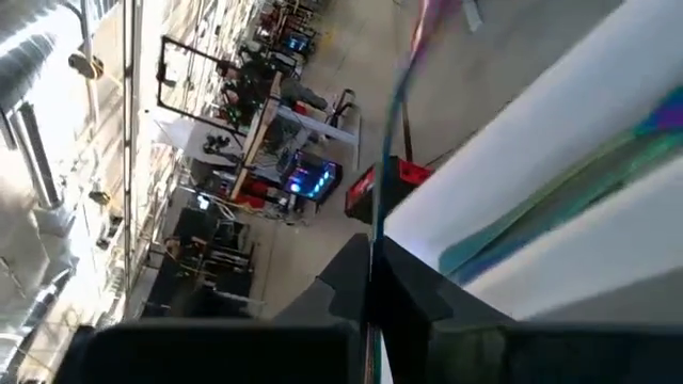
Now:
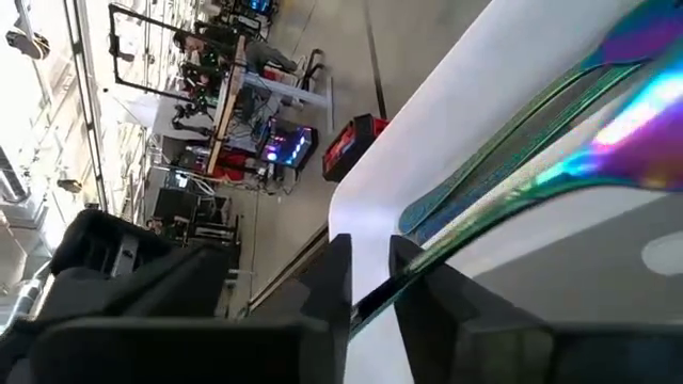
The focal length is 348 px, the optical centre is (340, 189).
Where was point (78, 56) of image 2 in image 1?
[127, 78]
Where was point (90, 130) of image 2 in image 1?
[126, 147]
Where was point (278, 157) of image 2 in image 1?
[300, 189]
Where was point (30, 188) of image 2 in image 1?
[64, 196]
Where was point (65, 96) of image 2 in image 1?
[109, 114]
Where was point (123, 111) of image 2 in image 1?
[159, 132]
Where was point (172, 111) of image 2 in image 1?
[204, 136]
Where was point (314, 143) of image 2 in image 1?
[337, 178]
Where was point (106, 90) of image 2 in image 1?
[147, 111]
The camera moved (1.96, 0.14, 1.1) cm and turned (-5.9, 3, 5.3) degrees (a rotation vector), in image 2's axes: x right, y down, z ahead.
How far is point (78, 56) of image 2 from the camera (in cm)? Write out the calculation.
In image 1: (127, 78)
Lens distortion: small
Without the rotation = (127, 78) rotated by (5.9, -3, -5.3) degrees = (81, 55)
Parallax in x = 81 - 78 = 3 px, too small to triangulate
Depth by eye ≈ 340.9 cm
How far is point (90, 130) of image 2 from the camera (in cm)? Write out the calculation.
In image 1: (126, 147)
Lens distortion: small
Without the rotation = (126, 147) rotated by (5.9, -3, -5.3) degrees = (92, 130)
Parallax in x = 92 - 90 = 2 px, too small to triangulate
Depth by eye ≈ 391.9 cm
